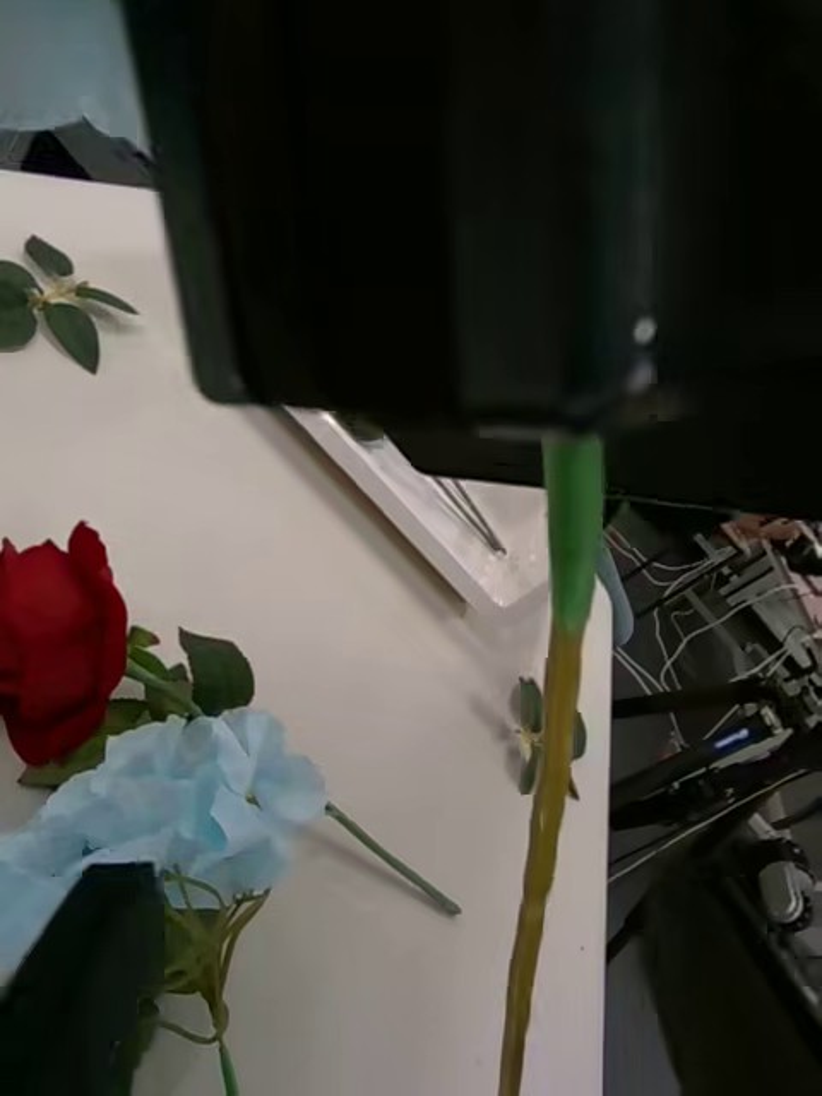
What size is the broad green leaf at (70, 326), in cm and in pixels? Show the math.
Actual size ≈ 4.6 cm
Endpoints: (51, 303), (98, 358)
Size in the image = √((98 - 51)² + (358 - 303)²) = 72 px
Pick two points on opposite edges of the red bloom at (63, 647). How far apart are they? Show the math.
Actual size ≈ 8.4 cm
Endpoints: (63, 550), (63, 756)
Size in the image = 756 - 550 = 206 px
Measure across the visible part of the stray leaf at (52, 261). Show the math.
Actual size ≈ 3.7 cm
Endpoints: (29, 238), (66, 275)
Size in the image = √((66 - 29)² + (275 - 238)²) = 52 px
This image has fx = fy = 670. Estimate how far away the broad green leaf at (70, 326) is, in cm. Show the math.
Distance from the camera = focal length × actual size / size in the image = 670 × 4.6 / 72 = 42.8 cm
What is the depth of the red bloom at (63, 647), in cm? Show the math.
Distance from the camera = focal length × actual size / size in the image = 670 × 8.4 / 206 = 27.3 cm
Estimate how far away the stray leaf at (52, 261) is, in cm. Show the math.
Distance from the camera = focal length × actual size / size in the image = 670 × 3.7 / 52 = 47.7 cm
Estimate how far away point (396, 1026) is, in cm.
32.4
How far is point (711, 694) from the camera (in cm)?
126.1
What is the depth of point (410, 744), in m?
0.46
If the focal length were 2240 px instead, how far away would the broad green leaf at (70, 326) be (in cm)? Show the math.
Distance from the camera = focal length × actual size / size in the image = 2240 × 4.6 / 72 = 143.1 cm
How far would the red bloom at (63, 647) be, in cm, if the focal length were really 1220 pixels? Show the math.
Distance from the camera = focal length × actual size / size in the image = 1220 × 8.4 / 206 = 49.7 cm
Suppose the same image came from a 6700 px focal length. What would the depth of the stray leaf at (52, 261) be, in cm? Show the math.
Distance from the camera = focal length × actual size / size in the image = 6700 × 3.7 / 52 = 476.7 cm
